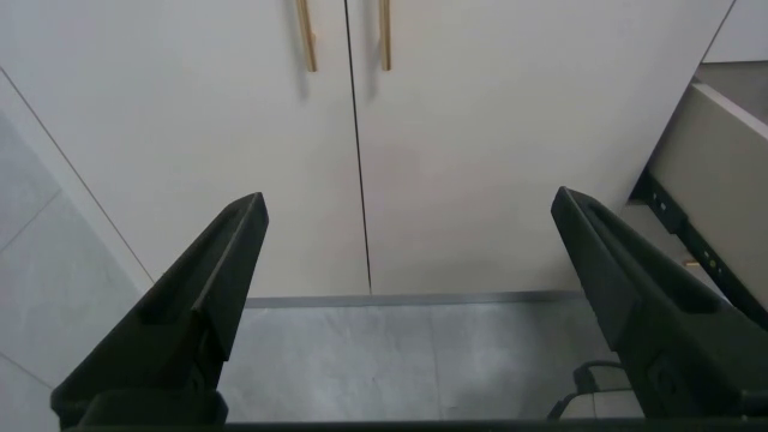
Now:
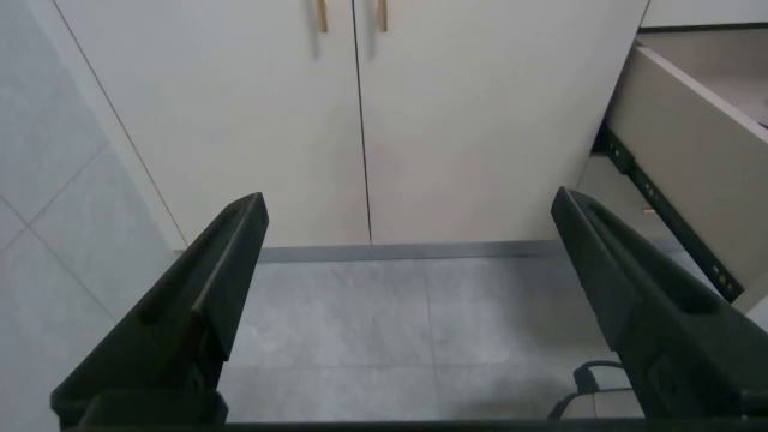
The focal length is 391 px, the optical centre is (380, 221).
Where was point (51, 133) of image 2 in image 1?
out of view
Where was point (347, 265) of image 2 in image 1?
[344, 311]
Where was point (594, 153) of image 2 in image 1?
[633, 200]
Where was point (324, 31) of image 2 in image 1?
[313, 70]
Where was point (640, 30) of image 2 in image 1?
[700, 66]
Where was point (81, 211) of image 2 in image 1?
[20, 282]
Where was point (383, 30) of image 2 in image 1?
[386, 69]
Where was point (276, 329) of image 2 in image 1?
[263, 392]
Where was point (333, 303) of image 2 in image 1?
[327, 358]
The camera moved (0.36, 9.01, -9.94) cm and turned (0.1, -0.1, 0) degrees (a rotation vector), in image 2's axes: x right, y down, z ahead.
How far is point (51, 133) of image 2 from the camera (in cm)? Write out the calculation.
In image 1: out of view, so can't triangulate
Estimated depth ~ 52.6 cm
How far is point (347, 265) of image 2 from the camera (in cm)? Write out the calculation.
In image 1: (344, 311)
Lens distortion: small
Corrected for the turn = (344, 311) rotated by (-0.1, 0.1, 0) degrees = (345, 312)
Parallax in y = 312 - 265 = 47 px
Pixels from centre = 312 - 221 = 91 px
Depth = (focal length * move down - pixels from centre * move ahead) / parallax = (391 * 9.01 - 91 * (-9.94)) / 47 = (3522.91 - (-904.54)) / 47 = 4427.45 / 47 = 94.2 cm
